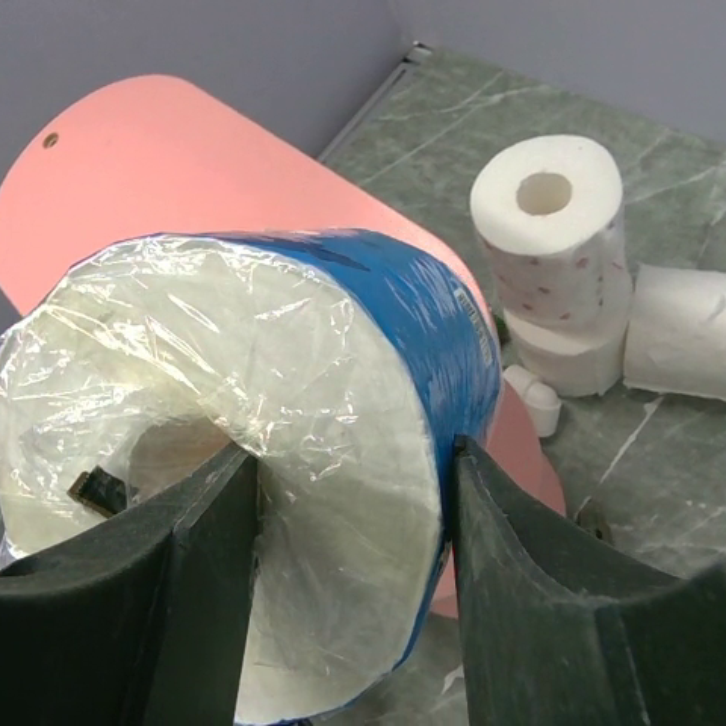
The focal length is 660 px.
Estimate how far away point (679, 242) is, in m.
0.660
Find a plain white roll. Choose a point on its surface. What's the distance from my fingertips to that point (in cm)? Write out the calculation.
Where the fingertips would meet: pixel (357, 442), depth: about 14.9 cm
Plain white roll: pixel (702, 310), depth: about 52.2 cm
Ahead = object depth - fingertip depth = 52.2 - 14.9 = 37.3 cm
Right of the fingertips: about 26.1 cm
Down from the fingertips: about -5.8 cm
Distance = sqrt(ahead^2 + right^2 + down^2) = sqrt(37.3^2 + 26.1^2 + (-5.8)^2) = 45.9 cm
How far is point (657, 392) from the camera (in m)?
0.609
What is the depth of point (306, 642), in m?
0.134
